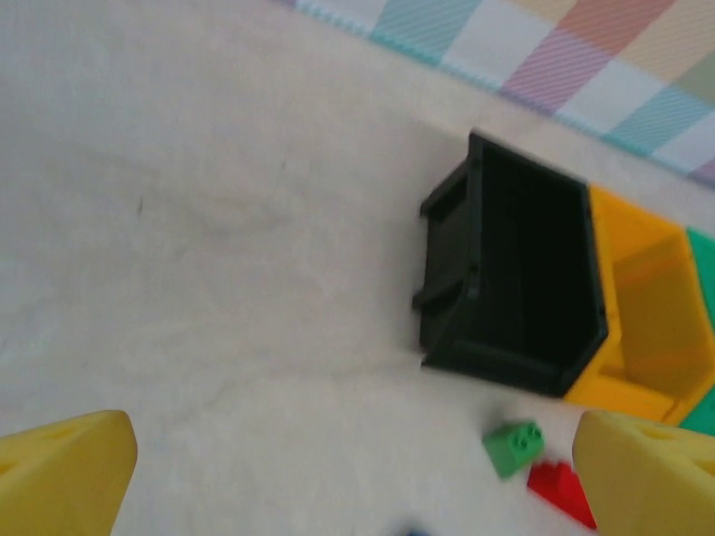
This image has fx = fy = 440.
i need the depth for the surface at (263, 275)
Answer in a sentence. -> From where the picture was taken, the surface at (263, 275) is about 313 mm away.
Estimate the camera's range to the surface at (403, 395). Answer in a sentence. -> The surface at (403, 395) sits 319 mm from the camera.
Kindly provide the distance between the surface at (403, 395) and the surface at (85, 160). Answer in a sentence. -> The actual distance between the surface at (403, 395) and the surface at (85, 160) is close to 275 mm.
